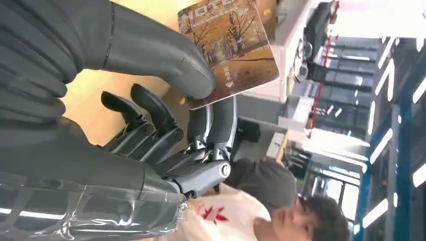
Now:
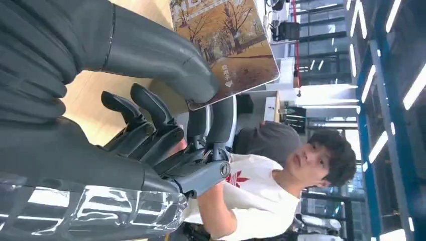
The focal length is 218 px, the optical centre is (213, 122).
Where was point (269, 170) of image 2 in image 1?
[252, 216]
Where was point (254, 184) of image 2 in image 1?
[232, 227]
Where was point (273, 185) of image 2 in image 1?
[250, 235]
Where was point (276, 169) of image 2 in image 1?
[260, 217]
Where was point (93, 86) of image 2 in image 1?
[86, 101]
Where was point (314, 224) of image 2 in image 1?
out of view
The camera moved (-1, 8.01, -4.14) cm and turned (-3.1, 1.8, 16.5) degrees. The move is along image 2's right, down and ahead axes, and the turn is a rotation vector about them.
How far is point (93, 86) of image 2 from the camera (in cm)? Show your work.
Match in image 1: (86, 101)
Lens distortion: small
With the camera's turn undone = (86, 101) rotated by (3.1, -1.8, -16.5) degrees = (74, 128)
Parallax in y = 128 - 86 = 42 px
Pixels from centre = 128 - 122 = 6 px
Depth = (focal length * move down - pixels from centre * move ahead) / parallax = (218 * 8.01 - 6 * (-4.14)) / 42 = (1746.18 - (-24.84)) / 42 = 1771.02 / 42 = 42.2 cm
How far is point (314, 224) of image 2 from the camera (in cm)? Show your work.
Match in image 1: out of view, so can't triangulate
Depth by eye: about 183.0 cm
